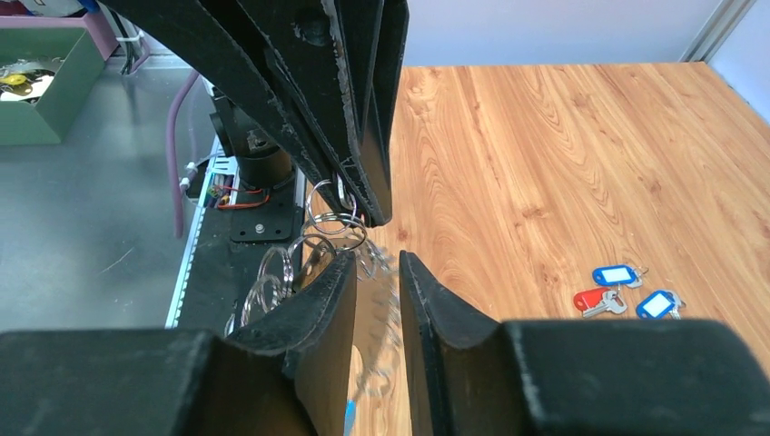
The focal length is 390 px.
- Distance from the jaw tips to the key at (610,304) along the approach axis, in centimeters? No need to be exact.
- 11cm.
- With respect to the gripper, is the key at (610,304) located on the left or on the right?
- Right.
